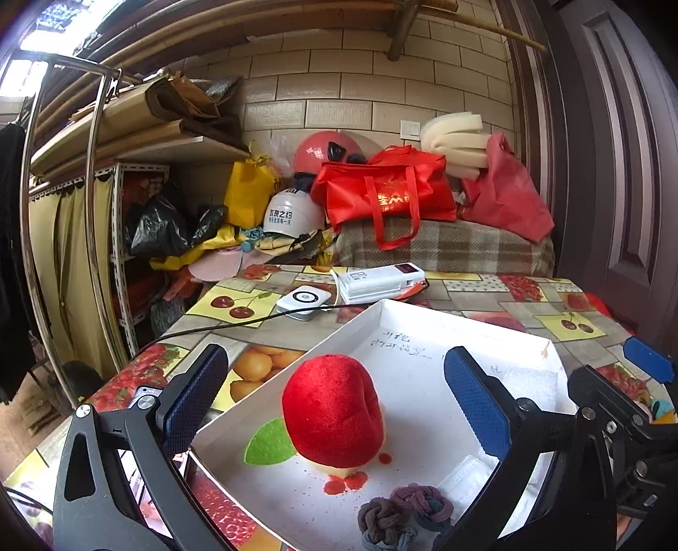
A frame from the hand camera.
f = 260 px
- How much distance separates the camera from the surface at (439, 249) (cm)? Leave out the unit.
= 70
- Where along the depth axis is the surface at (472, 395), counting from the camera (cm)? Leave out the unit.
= 8
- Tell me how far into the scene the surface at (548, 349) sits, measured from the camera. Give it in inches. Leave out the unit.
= 9
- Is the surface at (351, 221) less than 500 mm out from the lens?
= nope
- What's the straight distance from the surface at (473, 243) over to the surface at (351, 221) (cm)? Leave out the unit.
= 36
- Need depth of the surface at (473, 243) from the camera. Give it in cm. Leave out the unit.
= 68
